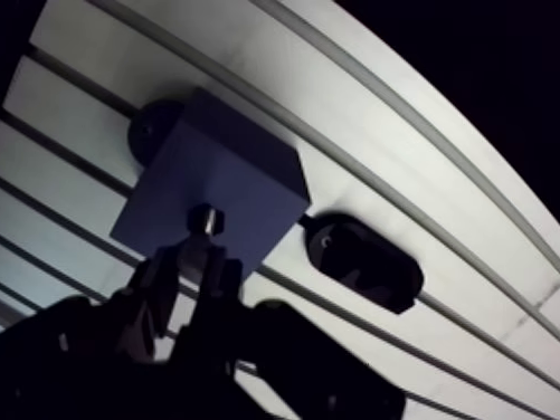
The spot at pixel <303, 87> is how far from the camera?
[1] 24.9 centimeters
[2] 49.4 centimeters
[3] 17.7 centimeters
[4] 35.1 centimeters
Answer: [1] 24.9 centimeters
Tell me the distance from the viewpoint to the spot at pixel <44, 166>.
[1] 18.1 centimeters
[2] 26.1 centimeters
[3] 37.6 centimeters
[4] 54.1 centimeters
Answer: [2] 26.1 centimeters
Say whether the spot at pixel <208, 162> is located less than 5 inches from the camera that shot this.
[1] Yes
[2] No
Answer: [2] No
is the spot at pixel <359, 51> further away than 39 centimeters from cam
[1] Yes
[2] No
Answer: [2] No
